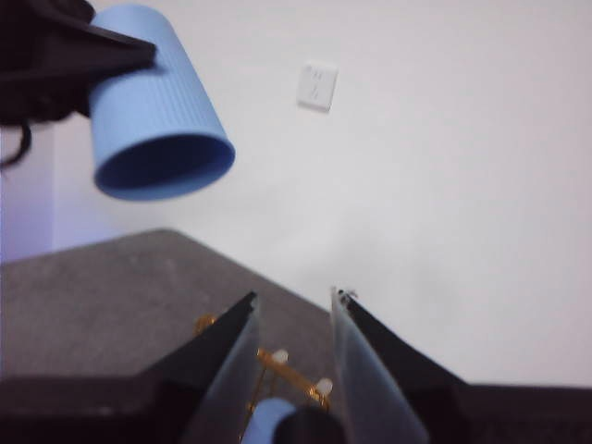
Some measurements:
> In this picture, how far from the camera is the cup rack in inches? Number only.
21.7
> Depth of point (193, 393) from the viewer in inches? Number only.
2.7
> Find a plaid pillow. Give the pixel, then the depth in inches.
No plaid pillow in this image
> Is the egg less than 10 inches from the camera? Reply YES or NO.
No egg in this image
